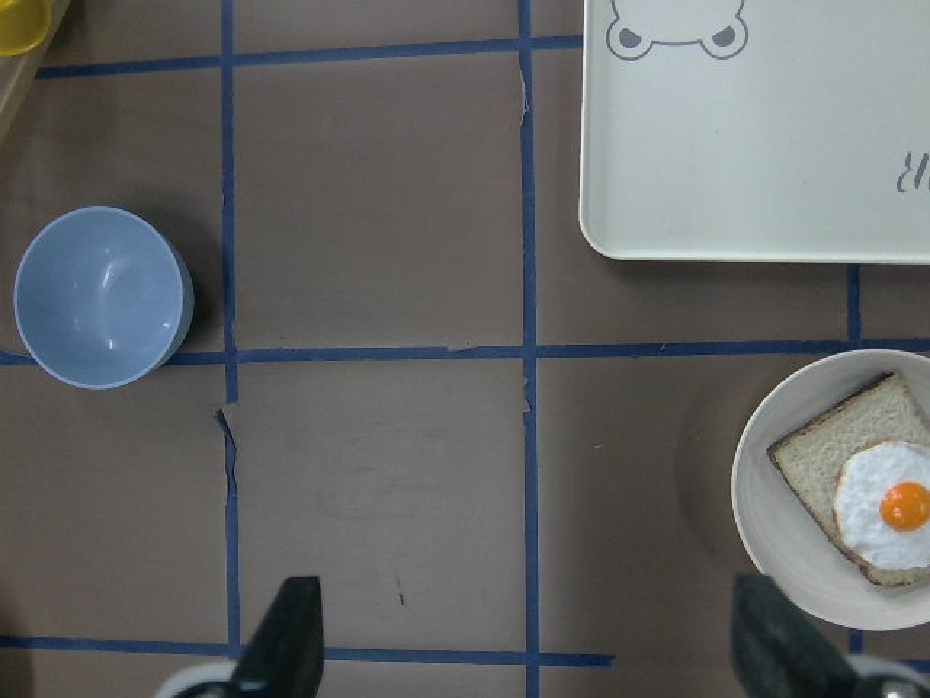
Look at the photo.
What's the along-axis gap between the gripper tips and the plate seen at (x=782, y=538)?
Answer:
~33.2 cm
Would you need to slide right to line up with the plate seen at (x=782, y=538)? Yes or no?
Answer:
Yes
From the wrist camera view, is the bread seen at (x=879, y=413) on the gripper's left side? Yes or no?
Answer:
No
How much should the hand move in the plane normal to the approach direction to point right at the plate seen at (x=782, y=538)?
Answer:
21.9 cm right, 12.0 cm down
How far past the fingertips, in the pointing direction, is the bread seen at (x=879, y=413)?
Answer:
~32.3 cm
